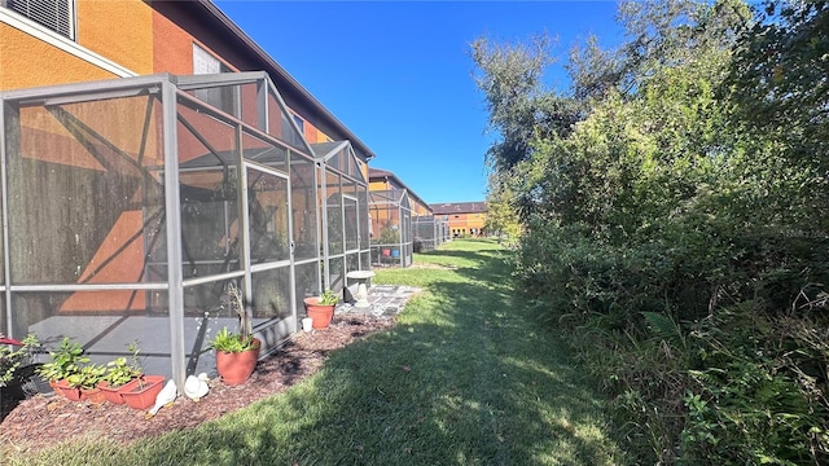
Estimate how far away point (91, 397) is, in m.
3.094
